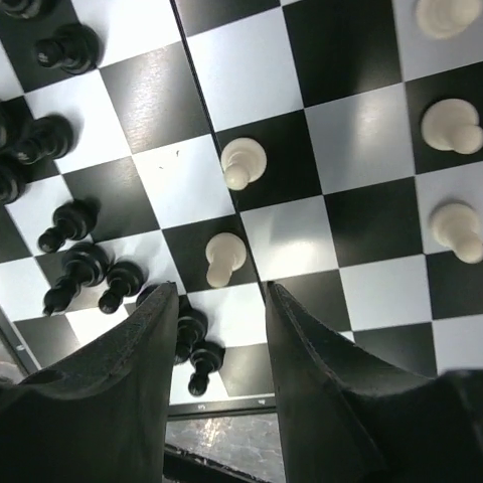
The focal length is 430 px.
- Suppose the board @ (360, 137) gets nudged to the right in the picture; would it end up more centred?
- no
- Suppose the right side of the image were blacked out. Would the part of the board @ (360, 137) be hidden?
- yes
